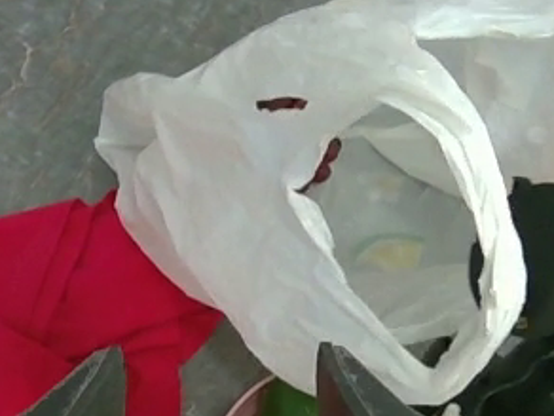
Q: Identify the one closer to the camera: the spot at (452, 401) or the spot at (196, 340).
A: spot at (452, 401)
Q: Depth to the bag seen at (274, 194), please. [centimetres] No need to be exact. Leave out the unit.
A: 35
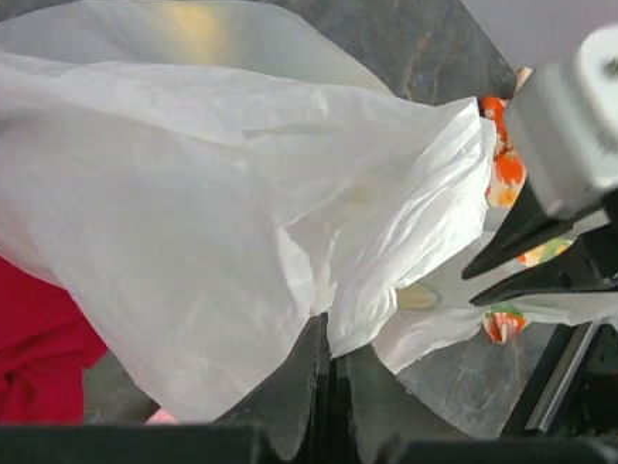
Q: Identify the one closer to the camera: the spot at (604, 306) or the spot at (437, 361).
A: spot at (604, 306)
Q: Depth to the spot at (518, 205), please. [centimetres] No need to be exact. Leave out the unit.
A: 25
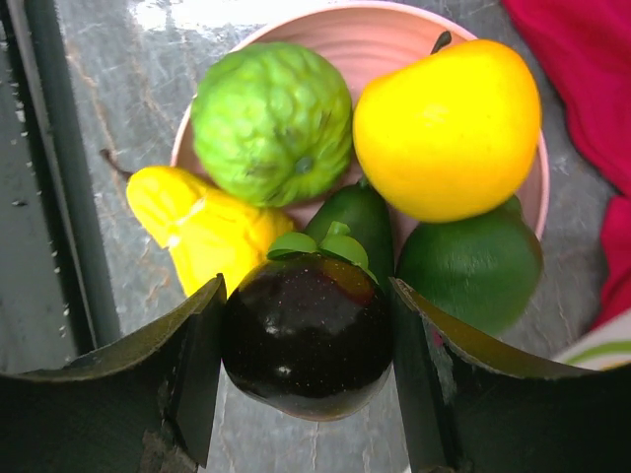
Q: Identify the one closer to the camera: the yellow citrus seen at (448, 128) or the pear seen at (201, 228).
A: yellow citrus
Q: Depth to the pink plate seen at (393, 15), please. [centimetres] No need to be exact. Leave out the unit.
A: 18
